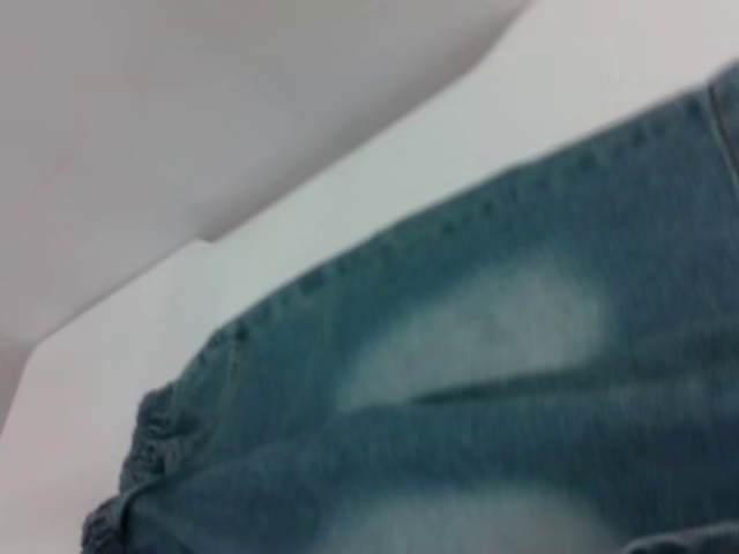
Operator: Camera-to-spot at pixel column 91, row 111 range?
Robot: 55.9 cm
Operator: The spot at pixel column 599, row 526 is less than 47 cm from camera, true?
Robot: Yes
Operator: Quick sanity check: the spot at pixel column 412, row 142 more than 100 cm out from the camera?
Robot: No
Operator: Is the spot at pixel column 191, row 327 out past 40 cm from the camera?
Robot: Yes
Operator: The spot at pixel column 157, row 281 — depth?
Robot: 73.6 cm
Operator: Work out how far the spot at pixel column 713, row 436 is from the camera's viewpoint.
Robot: 25.7 cm
